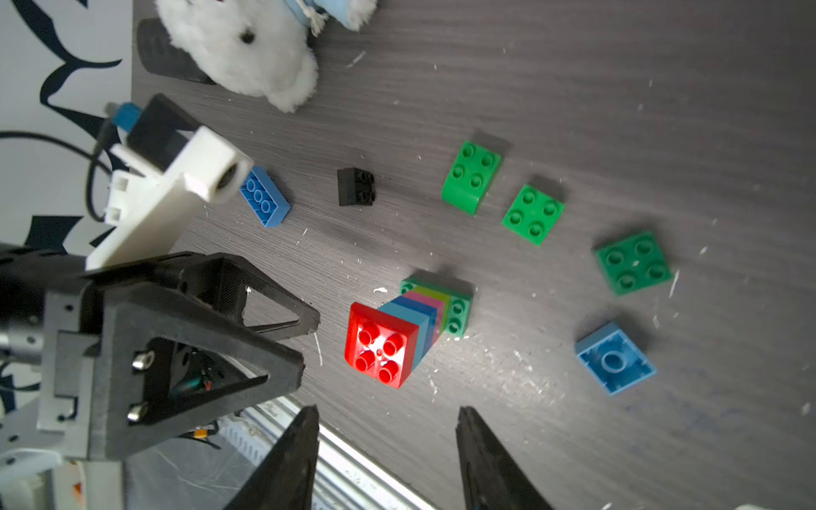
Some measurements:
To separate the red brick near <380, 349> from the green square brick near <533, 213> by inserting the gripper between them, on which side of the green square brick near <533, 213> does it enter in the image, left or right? Left.
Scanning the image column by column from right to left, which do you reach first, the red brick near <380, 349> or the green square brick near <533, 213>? The green square brick.
